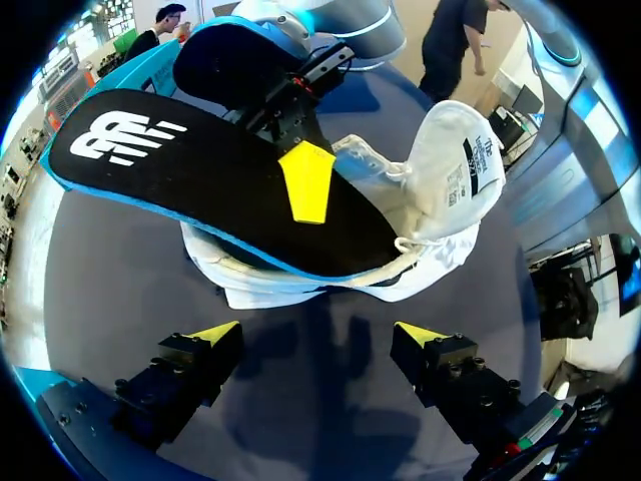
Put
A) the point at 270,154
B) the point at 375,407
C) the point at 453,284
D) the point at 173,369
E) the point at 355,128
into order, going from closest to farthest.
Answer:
the point at 173,369 < the point at 270,154 < the point at 375,407 < the point at 453,284 < the point at 355,128

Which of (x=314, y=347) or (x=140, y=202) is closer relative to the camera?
(x=140, y=202)

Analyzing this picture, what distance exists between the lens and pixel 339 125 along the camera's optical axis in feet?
0.98

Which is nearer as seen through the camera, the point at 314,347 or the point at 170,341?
the point at 170,341

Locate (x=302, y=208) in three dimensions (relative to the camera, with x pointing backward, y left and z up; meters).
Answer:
(-0.101, 0.008, 0.017)

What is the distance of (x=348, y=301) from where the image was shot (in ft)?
0.66

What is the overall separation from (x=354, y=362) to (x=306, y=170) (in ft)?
0.57

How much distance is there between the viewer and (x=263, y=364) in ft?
0.56

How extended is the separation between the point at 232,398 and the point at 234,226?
0.591 feet

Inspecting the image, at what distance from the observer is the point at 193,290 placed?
0.19 metres

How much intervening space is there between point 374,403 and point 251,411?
120 millimetres

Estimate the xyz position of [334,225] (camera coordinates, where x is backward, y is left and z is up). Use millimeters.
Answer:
(-117, -8, 10)

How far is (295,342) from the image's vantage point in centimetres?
18.2

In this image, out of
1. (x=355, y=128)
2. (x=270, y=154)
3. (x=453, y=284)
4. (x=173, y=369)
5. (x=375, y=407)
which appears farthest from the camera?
(x=355, y=128)

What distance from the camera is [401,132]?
31.0 centimetres

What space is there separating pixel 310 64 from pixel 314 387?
10.22 inches

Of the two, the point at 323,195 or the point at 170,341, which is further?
the point at 323,195

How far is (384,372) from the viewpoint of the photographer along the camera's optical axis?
17.7 centimetres

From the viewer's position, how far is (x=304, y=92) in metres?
0.11

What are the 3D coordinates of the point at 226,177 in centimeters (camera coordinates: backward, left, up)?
(-8.1, 3.9, 2.8)

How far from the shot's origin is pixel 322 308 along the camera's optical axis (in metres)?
0.20

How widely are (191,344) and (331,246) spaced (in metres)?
0.08

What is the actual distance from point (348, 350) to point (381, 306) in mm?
55
